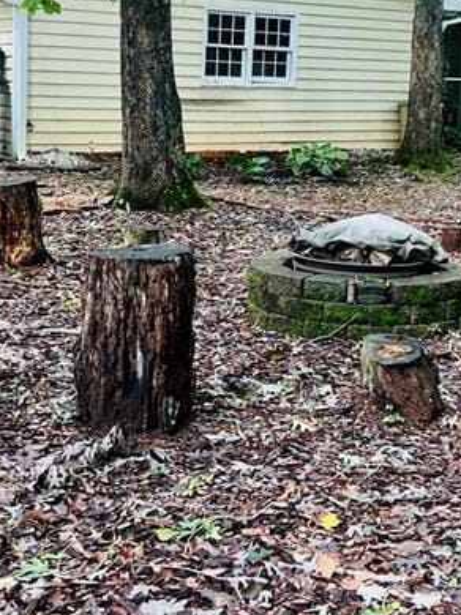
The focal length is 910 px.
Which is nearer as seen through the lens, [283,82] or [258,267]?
[258,267]

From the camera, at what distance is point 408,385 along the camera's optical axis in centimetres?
403

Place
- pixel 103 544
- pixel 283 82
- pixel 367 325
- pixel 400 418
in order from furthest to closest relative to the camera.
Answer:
pixel 283 82
pixel 367 325
pixel 400 418
pixel 103 544

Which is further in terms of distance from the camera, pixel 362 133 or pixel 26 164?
pixel 362 133

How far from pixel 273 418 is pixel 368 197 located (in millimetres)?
7136

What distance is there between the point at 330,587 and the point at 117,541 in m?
0.70

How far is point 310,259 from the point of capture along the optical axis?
5354 mm

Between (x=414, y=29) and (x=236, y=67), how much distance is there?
2835mm

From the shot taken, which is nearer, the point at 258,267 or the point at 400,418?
the point at 400,418

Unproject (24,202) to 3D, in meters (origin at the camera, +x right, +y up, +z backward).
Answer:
(-1.45, 0.75, -6.44)

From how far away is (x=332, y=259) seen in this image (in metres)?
5.33

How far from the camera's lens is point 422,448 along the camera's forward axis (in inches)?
149

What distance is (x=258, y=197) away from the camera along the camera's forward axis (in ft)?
34.2

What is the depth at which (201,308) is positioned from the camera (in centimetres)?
575

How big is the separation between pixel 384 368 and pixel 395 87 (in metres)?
12.6

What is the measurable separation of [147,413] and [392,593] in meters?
1.38

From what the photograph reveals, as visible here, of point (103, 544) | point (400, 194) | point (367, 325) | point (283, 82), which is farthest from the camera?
point (283, 82)

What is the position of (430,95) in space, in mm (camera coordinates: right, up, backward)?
(3064, 3248, -13586)

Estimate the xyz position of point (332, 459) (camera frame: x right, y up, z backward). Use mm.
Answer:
(404, -594, -3677)

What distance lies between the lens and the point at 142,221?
8.24 m

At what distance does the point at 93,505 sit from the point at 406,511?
3.56 ft

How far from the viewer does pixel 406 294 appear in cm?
510

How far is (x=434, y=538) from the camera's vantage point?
121 inches
